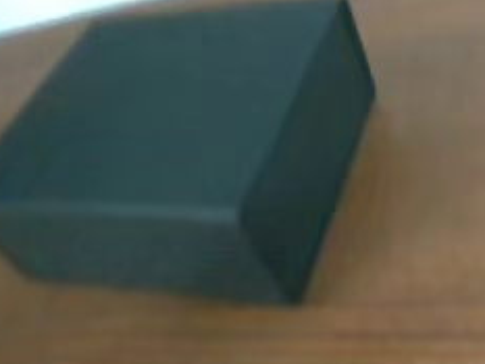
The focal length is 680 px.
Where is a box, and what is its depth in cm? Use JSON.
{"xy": [157, 182], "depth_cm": 35.3}
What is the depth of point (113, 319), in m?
0.424
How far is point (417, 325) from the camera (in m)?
0.353
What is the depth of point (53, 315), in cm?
44.2
